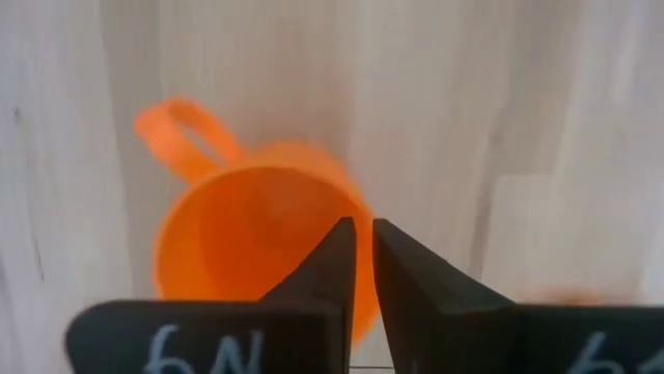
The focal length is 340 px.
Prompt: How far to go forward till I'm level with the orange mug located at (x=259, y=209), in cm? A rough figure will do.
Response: Around 7 centimetres

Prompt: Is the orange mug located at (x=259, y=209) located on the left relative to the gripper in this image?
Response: Yes

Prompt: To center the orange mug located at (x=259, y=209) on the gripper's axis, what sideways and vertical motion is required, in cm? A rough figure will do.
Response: 5 centimetres left; 2 centimetres down

